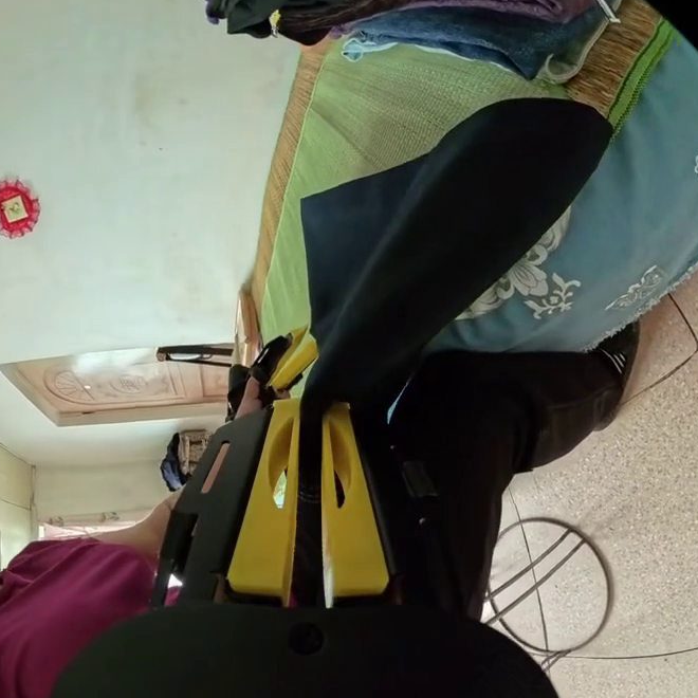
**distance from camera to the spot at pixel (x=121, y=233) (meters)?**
1.102 meters

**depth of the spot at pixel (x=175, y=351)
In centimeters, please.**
192.3 centimeters

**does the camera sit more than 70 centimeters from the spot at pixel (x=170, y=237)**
yes

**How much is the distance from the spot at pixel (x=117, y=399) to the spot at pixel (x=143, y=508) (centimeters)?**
177.7 centimeters

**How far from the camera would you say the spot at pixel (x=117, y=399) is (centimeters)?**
226.6 centimeters

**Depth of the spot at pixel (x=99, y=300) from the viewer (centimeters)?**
132.0 centimeters

